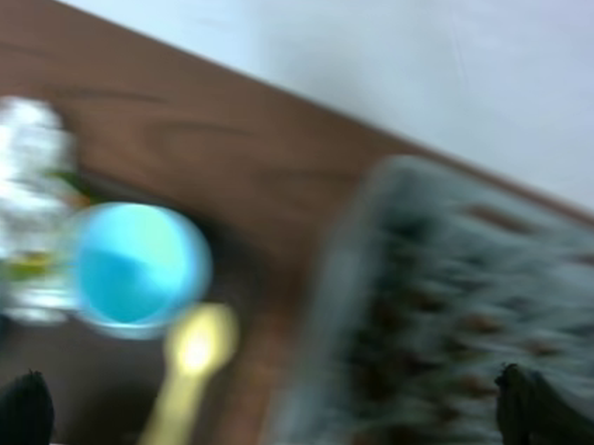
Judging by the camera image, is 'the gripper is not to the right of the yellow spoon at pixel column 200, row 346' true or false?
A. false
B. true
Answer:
A.
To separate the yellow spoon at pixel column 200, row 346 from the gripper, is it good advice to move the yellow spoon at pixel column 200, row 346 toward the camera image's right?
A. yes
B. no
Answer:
B.
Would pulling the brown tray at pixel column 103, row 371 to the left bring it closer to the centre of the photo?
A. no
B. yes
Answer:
A.
